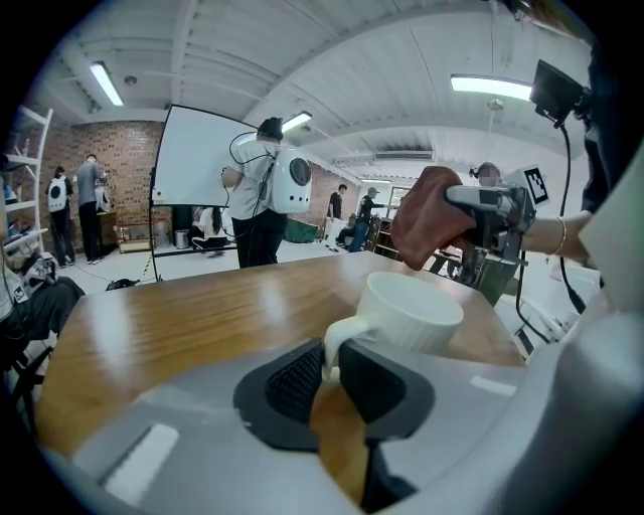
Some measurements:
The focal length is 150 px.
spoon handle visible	0
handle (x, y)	[329, 346]
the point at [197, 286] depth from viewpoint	216 mm
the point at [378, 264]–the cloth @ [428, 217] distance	411 mm
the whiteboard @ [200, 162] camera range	957 mm
